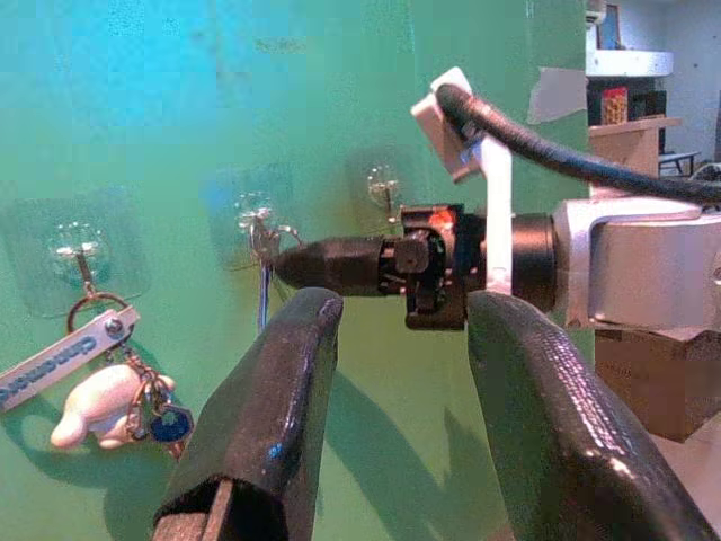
Query: How far off is the surface at (184, 65) from whoever took this picture, in inches?
Result: 9.4
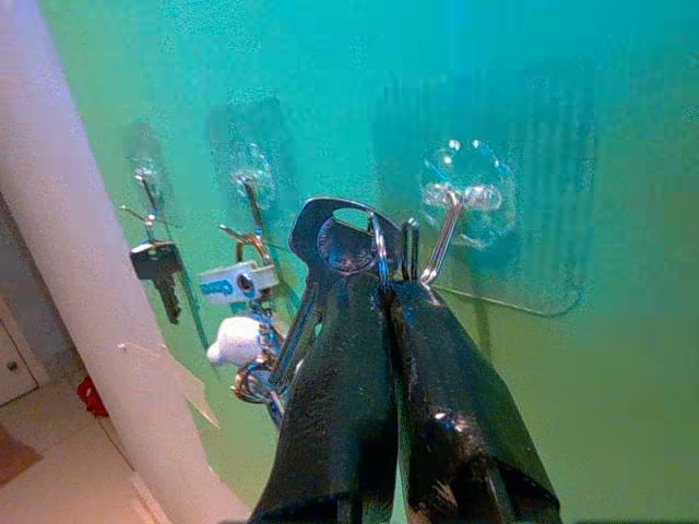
Query: How far off is the surface at (389, 111) from whoever took this picture, in inches?
Result: 4.5
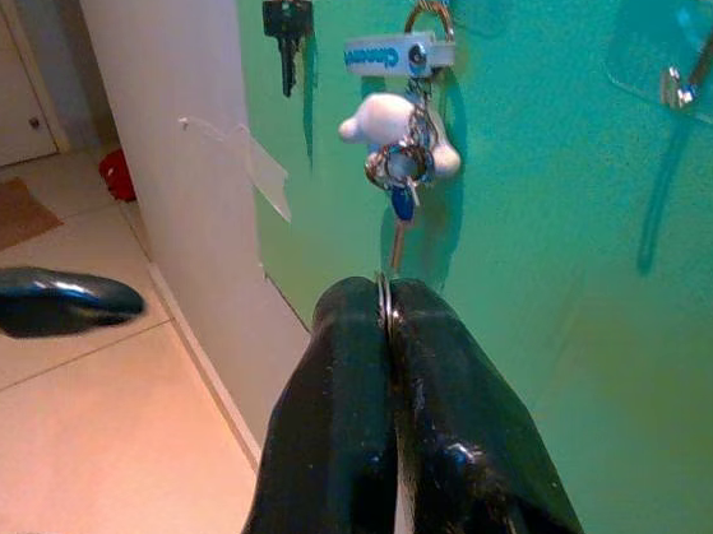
Query: How far off is the surface at (443, 14) from whoever took this picture, in inches?
Result: 7.0
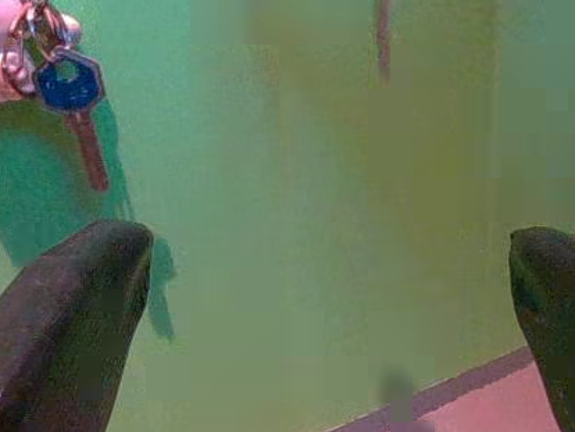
Query: How far off is the surface at (93, 370) from whoever took this picture, in inches?
Result: 3.0
